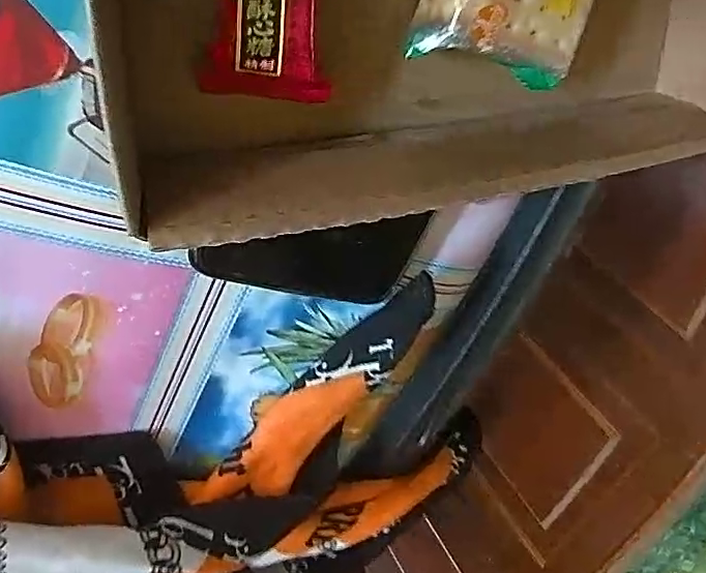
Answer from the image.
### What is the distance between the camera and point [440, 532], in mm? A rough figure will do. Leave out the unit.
1233

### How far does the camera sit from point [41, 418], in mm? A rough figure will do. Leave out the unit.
214

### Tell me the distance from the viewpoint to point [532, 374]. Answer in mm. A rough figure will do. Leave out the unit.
1101

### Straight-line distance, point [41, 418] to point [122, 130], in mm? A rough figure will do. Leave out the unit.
140

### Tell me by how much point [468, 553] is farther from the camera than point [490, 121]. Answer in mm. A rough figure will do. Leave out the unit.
979

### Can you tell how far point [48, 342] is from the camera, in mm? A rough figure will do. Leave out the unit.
196

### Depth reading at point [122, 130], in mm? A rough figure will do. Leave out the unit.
124

